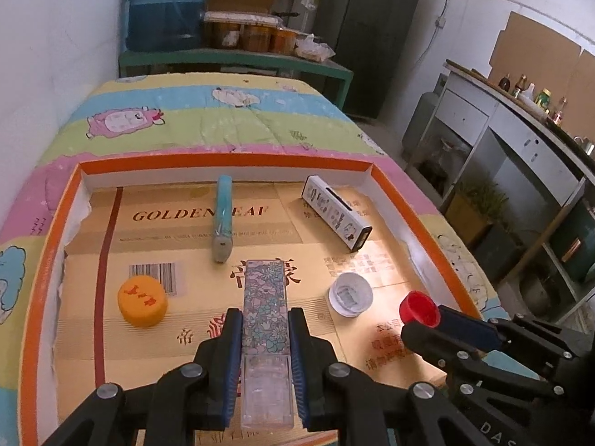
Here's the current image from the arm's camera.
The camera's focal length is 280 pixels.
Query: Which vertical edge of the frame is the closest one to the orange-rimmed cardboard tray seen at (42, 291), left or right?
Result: left
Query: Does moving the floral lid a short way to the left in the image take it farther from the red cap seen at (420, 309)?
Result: yes
